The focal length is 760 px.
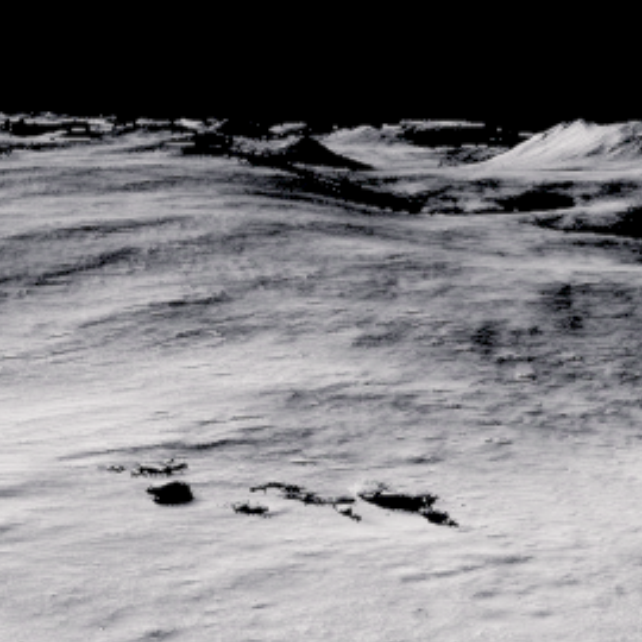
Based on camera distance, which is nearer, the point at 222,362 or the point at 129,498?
the point at 129,498

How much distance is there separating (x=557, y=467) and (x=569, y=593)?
12809 mm

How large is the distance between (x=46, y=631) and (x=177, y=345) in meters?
37.1

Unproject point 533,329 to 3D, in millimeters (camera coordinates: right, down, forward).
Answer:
(14801, 662, 52008)

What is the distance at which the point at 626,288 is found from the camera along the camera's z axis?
213 ft

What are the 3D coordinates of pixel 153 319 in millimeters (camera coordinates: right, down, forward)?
(-11860, 8, 54930)

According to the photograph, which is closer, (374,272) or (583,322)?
(583,322)

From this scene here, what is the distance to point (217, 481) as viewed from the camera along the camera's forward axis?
21.2 metres

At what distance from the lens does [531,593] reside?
12866 millimetres

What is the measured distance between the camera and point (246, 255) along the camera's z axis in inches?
3021

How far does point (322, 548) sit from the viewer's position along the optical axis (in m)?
15.0

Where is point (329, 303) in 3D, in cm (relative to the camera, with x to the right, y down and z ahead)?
(75, -126, 5815)

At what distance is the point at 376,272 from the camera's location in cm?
6911

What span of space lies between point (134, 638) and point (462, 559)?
656 centimetres

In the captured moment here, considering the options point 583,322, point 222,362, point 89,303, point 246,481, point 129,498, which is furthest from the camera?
point 89,303

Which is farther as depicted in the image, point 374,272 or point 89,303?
point 374,272

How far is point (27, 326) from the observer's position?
2163 inches

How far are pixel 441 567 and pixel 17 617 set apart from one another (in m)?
7.21

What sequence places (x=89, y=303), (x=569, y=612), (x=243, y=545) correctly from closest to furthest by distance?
(x=569, y=612), (x=243, y=545), (x=89, y=303)

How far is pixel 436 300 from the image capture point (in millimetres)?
58955

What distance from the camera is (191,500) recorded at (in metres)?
18.9

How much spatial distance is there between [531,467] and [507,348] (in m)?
23.0

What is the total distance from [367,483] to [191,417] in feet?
34.8
